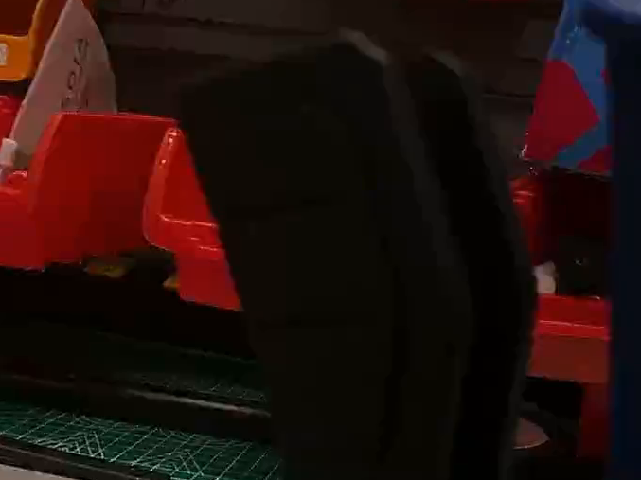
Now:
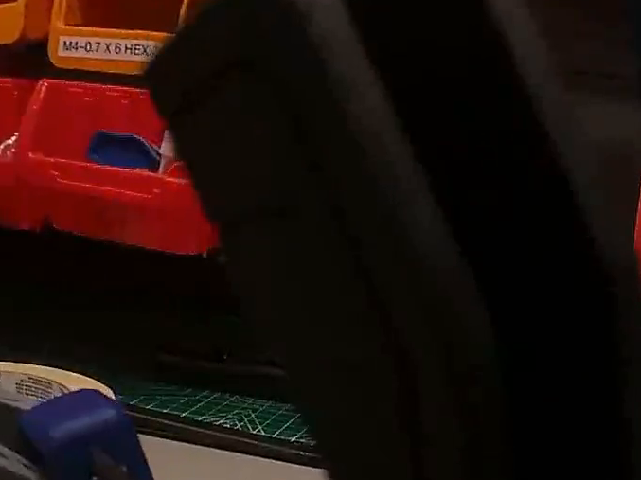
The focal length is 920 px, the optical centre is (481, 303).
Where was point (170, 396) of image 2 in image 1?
[11, 416]
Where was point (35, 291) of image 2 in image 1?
out of view
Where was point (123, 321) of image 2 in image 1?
out of view
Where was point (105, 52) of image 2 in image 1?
out of view
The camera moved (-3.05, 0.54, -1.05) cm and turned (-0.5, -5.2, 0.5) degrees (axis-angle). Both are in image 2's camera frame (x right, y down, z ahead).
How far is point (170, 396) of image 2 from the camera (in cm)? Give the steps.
Same point in image 1: (11, 416)
Lens distortion: too large to triangulate
Depth by eye ~ 48.2 cm
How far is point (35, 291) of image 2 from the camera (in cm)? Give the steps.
Same point in image 1: out of view, so can't triangulate
Depth by eye ~ 68.2 cm
